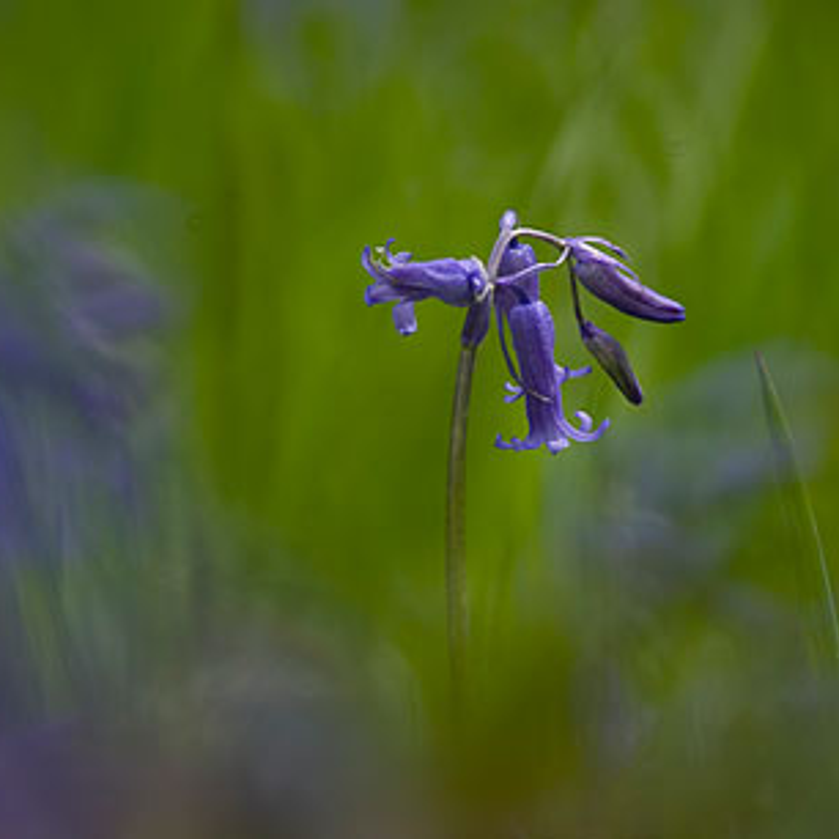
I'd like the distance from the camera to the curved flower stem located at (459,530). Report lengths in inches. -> approximately 10.0 inches
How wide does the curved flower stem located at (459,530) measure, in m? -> approximately 0.002 metres
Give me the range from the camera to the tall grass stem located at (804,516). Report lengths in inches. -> approximately 9.5 inches
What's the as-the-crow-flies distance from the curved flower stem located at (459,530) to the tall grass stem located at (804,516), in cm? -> approximately 4.3 centimetres
